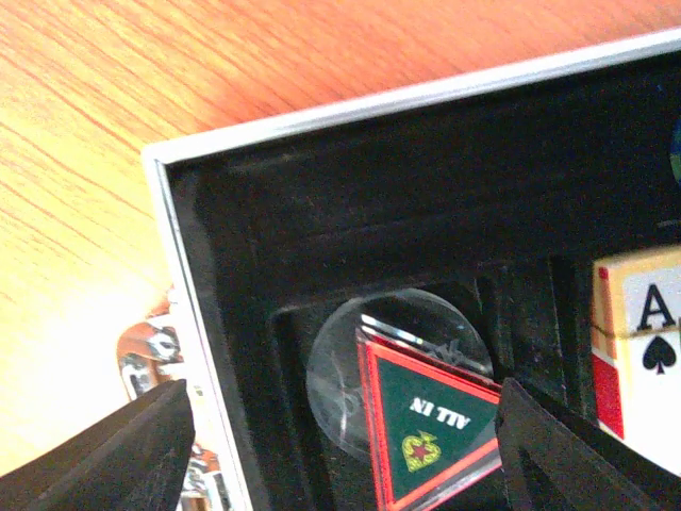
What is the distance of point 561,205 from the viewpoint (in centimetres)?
12.3

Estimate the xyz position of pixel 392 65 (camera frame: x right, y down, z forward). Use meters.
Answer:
(0.017, -0.062, 0.135)

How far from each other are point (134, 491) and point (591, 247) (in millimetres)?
131

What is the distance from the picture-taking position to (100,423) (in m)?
0.070

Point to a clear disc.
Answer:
(346, 367)

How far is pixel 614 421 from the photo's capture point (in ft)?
0.429

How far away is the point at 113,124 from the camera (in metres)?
0.140

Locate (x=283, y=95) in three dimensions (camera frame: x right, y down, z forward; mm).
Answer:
(-19, -53, 138)

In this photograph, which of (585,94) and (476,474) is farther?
(476,474)

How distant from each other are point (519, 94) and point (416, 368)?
86 millimetres

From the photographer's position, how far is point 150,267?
0.148 metres

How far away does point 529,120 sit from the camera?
11.6cm

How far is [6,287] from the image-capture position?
15.1 centimetres

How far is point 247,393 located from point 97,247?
0.078 m

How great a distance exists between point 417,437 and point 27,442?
15.0cm

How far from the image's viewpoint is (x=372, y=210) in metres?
0.123
